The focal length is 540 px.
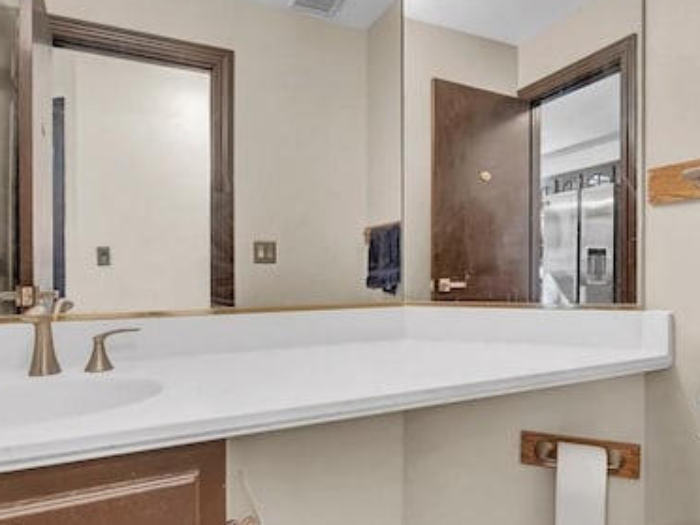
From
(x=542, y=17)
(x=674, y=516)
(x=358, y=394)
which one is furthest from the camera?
(x=542, y=17)

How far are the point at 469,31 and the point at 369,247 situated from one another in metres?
0.71

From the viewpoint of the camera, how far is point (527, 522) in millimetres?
1426

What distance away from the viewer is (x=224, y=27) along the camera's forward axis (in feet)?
4.88

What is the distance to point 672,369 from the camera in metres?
1.24

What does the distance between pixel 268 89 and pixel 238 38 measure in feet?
0.47

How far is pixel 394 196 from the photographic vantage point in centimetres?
162

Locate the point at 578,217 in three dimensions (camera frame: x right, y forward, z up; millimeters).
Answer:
(629, 1399, 123)

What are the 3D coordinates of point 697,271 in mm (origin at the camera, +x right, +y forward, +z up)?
(844, 1194, -22)

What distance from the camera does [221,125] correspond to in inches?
57.8

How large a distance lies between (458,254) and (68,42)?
109 cm

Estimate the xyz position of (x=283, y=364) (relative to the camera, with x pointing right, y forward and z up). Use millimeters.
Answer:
(-144, 1256, -234)

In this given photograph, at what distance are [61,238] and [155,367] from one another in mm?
367

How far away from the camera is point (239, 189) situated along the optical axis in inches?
58.1

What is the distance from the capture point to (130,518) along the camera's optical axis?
0.77 meters

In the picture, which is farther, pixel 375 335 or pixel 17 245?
pixel 375 335

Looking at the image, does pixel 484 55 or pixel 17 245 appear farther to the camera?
pixel 484 55

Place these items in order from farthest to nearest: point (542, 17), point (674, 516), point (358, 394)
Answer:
point (542, 17) > point (674, 516) > point (358, 394)

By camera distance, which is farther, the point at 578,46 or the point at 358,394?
the point at 578,46

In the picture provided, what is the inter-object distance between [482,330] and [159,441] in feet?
3.20

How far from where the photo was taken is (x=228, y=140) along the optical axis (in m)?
1.47

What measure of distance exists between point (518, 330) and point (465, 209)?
389 millimetres

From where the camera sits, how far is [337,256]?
5.16 ft
